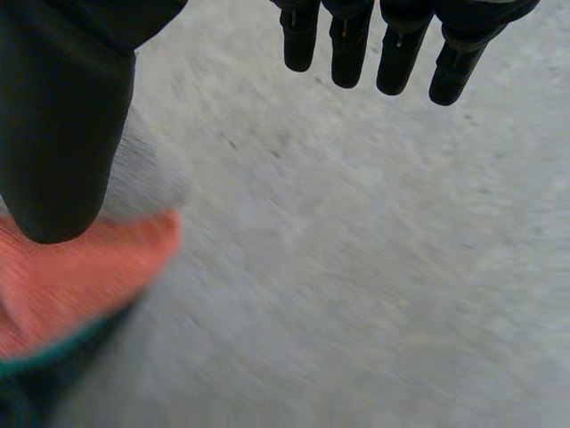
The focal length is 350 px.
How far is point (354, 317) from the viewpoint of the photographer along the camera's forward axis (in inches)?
27.15

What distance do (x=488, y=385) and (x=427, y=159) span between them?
1.741ft

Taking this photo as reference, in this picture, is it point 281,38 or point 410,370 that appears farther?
point 410,370

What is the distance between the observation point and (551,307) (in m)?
0.74

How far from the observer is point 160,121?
57.0cm

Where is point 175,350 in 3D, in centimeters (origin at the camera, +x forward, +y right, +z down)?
(65.9, -20.0, 26.4)

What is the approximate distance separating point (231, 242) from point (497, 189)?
515mm

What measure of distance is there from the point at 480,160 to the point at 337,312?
0.39 meters

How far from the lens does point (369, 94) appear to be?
601mm

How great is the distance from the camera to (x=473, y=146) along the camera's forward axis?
0.64 m

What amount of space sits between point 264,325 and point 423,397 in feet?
1.29

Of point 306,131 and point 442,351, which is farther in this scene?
point 442,351

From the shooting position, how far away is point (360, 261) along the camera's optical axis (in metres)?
0.67

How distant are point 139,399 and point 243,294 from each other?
0.29m

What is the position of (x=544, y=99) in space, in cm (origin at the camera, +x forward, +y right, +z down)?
(64.0, 48.4, -20.6)

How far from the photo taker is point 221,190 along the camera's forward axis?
60.6 cm

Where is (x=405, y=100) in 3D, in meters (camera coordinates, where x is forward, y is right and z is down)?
(0.610, 0.216, -0.193)

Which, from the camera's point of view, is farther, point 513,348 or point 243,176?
point 513,348

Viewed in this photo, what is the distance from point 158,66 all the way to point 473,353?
0.83m

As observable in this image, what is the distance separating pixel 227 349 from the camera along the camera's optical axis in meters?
0.67

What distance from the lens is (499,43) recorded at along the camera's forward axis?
0.61 metres
